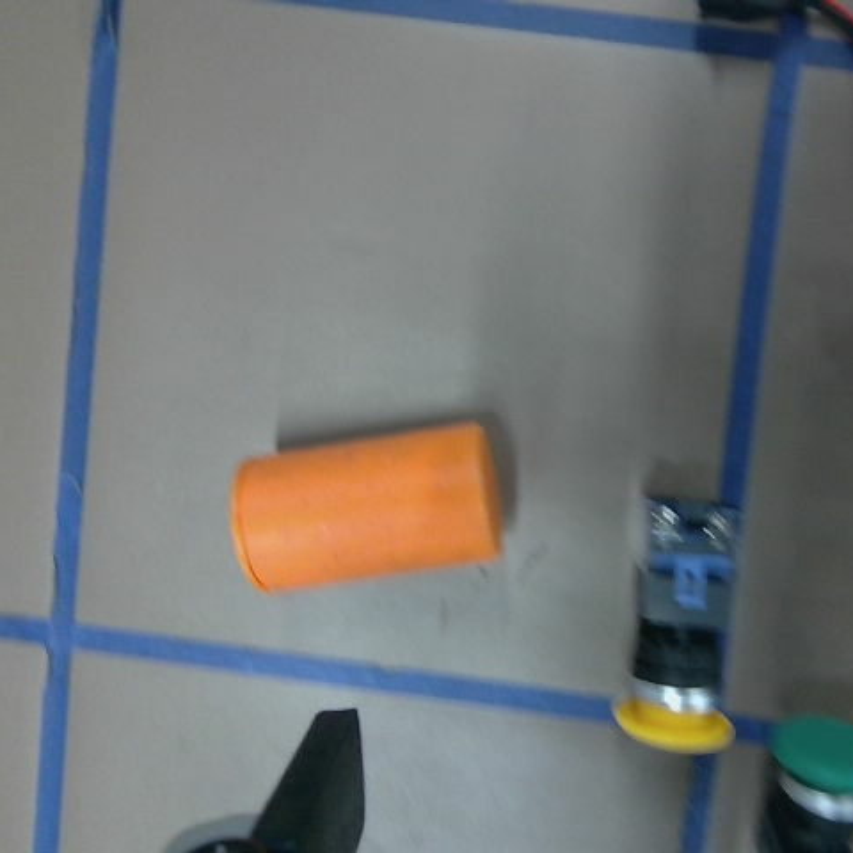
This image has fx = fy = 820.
Question: After a quarter turn clockwise, is the green-capped button located at (818, 750) below or above the plain orange cylinder located at (407, 502)?
Answer: below

Question: Once the picture is given a quarter turn to the right, is the green-capped button located at (818, 750) positioned higher or lower than the plain orange cylinder located at (407, 502)?
Answer: lower

